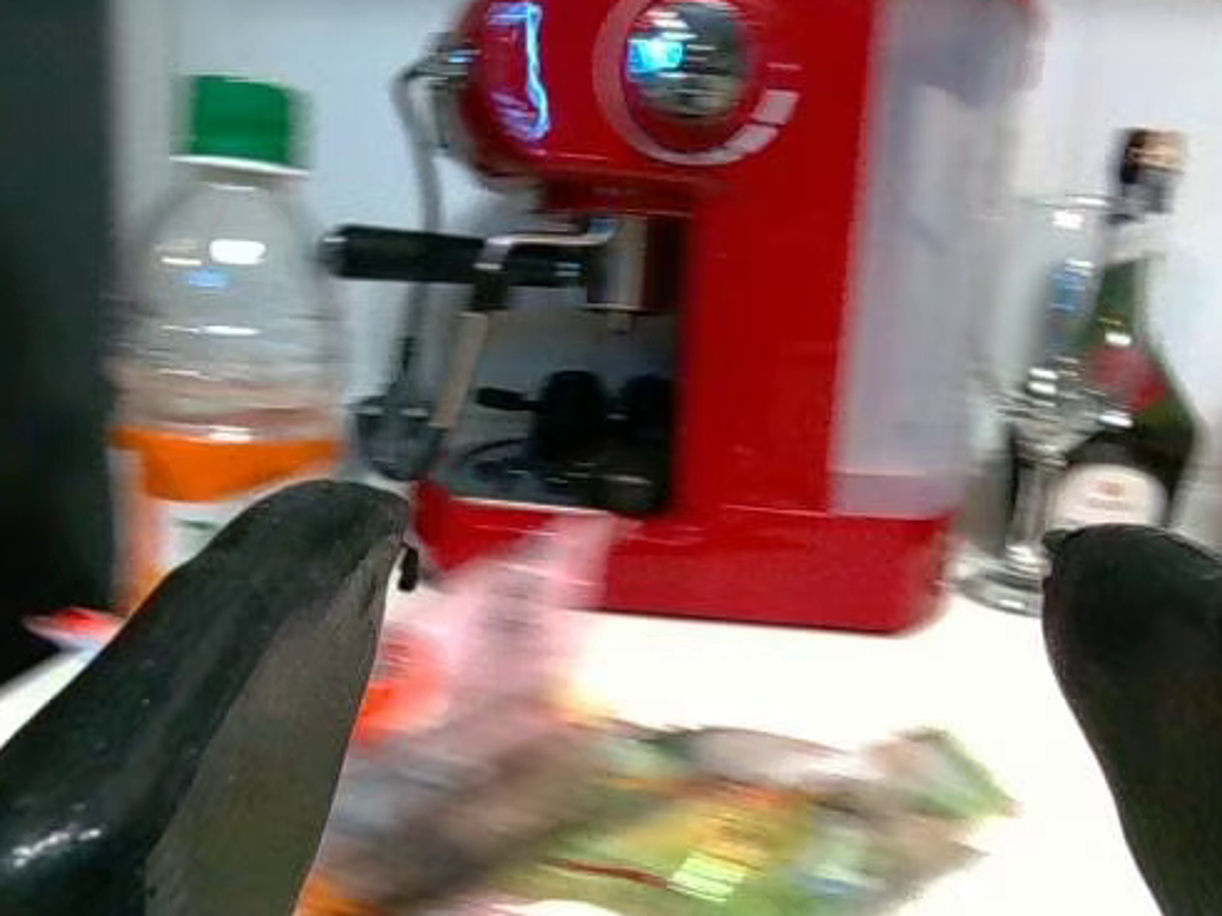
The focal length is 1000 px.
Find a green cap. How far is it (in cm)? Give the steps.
Pixel: (240, 118)
Opposite edges: (241, 159), (250, 80)
Span in the image = sqrt((250 - 241)**2 + (159 - 80)**2) = 80 px
Real span ~ 2.0 cm
Depth = focal length * real span / span in the image = 1000 * 2.0 / 80 = 25.0 cm
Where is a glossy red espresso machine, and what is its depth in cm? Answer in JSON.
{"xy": [755, 138], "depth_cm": 40.2}
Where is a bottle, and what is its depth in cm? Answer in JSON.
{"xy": [230, 384], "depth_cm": 24.4}
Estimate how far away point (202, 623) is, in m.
0.067
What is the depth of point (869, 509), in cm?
42.6
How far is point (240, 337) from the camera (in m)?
0.244
